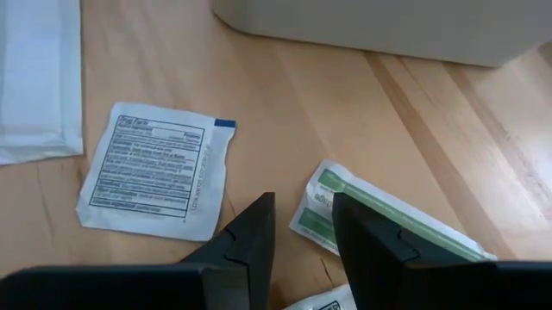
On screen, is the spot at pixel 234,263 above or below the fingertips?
below
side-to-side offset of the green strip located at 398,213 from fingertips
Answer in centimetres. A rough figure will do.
4 centimetres to the right
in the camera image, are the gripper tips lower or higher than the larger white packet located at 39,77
lower
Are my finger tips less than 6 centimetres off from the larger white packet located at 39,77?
no
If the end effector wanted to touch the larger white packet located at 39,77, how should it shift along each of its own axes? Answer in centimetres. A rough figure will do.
10 centimetres to the left, then 5 centimetres up, then 1 centimetre forward
